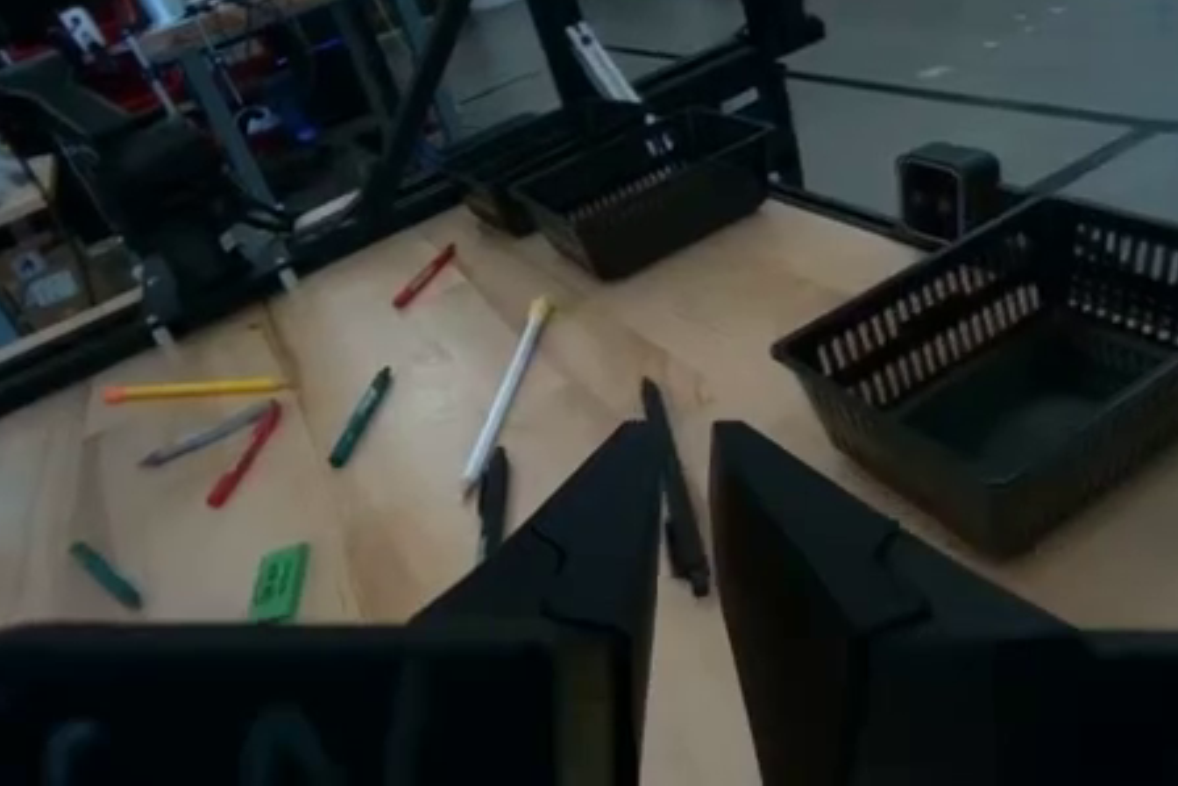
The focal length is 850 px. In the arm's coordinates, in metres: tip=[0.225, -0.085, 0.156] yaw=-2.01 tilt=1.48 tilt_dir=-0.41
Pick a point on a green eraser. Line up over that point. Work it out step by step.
Green eraser: pixel (280, 584)
Where the gripper would land: below the image
Error right in the image ≈ -0.215 m
Error up in the image ≈ 0.197 m
Image right, in the arm's axes = (cos(yaw), sin(yaw)) = (cos(-2.01), sin(-2.01)) = (-0.425, -0.905)
Image up, in the arm's axes = (-sin(yaw), cos(yaw)) = (0.905, -0.425)
Move = error right × image right + error up × image up = -0.215 × (-0.425, -0.905) + 0.197 × (0.905, -0.425) = (0.270, 0.111) m
Target = tip + move = (0.225, -0.085) + (0.270, 0.111) = (0.495, 0.026) m
Length of the move = √(0.270² + 0.111²) = 0.292 m
Lined up before the move (within 0.02 m)? 0.292 ≥ 0.02, so no
